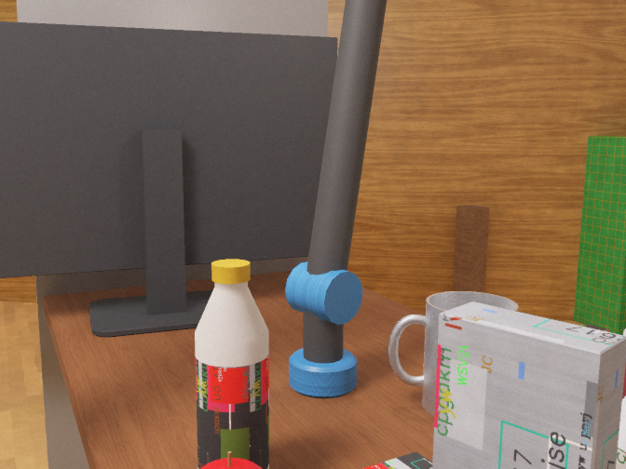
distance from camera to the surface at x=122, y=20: 1067 millimeters
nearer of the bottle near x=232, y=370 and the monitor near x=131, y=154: the bottle
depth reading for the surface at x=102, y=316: 937 millimeters
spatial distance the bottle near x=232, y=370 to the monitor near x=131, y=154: 528 millimeters
